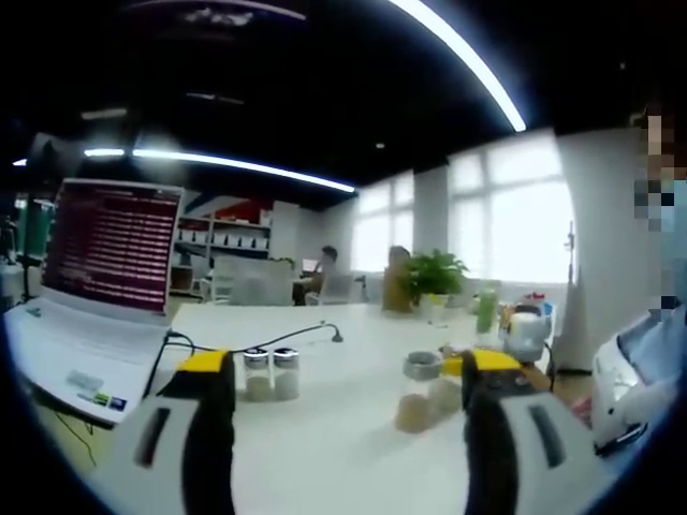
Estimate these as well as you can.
does the spot at 345,249 sit closer to the lens than the spot at 280,311 does
A. Yes
B. No
B

quick q: the spot at 340,214 farther from cam than the spot at 456,168?
A. No
B. Yes
B

Say the depth of the spot at 223,243.
A. 4.4 m
B. 7.8 m
A

Guess how far the spot at 490,117 is from the lens.
A. 2.0 m
B. 4.1 m
A

Estimate the distance from the camera to the spot at 338,232.
A. 15.1 m
B. 8.8 m
C. 5.1 m
C

How much is the distance from the spot at 340,214 to the spot at 490,117?
A. 8.3 m
B. 3.8 m
B

Any idea how far the spot at 280,311 is from the spot at 456,168?
A. 5.0 m
B. 8.6 m
C. 14.8 m
D. 2.9 m
D

